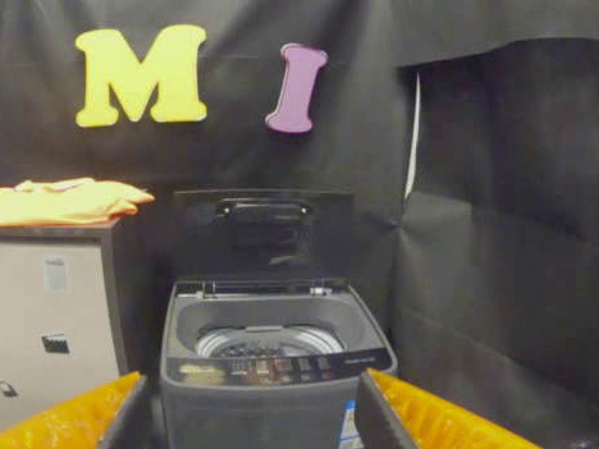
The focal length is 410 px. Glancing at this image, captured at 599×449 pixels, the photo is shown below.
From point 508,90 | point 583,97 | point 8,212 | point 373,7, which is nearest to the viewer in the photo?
point 8,212

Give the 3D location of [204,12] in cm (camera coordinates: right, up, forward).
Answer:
(-24.7, 66.8, 96.6)

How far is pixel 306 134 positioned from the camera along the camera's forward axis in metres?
1.154

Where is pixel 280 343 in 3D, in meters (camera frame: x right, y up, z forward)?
(-0.033, -0.271, 0.789)

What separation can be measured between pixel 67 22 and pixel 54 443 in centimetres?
119.4

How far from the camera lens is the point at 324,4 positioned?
1.041m

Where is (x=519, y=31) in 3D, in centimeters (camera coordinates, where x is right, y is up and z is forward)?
(48.5, 46.8, 69.6)

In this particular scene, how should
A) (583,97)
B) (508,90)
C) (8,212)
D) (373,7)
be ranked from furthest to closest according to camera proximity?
(373,7) → (508,90) → (583,97) → (8,212)

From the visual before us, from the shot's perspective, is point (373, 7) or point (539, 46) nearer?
point (539, 46)

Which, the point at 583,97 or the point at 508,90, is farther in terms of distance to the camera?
the point at 508,90

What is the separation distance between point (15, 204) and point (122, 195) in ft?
0.583

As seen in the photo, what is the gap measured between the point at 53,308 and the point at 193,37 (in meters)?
0.863

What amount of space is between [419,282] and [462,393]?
39.9 cm

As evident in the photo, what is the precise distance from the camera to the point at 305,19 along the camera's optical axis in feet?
3.430

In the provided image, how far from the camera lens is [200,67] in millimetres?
1013

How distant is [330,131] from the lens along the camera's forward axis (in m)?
1.162

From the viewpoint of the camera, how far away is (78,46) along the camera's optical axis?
896 mm

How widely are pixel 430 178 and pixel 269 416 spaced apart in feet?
2.842

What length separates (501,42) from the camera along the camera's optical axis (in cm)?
75.2

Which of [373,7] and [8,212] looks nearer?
[8,212]

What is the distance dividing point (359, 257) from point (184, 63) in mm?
825

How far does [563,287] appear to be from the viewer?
73.8 cm

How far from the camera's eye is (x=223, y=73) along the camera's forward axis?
103.5 centimetres
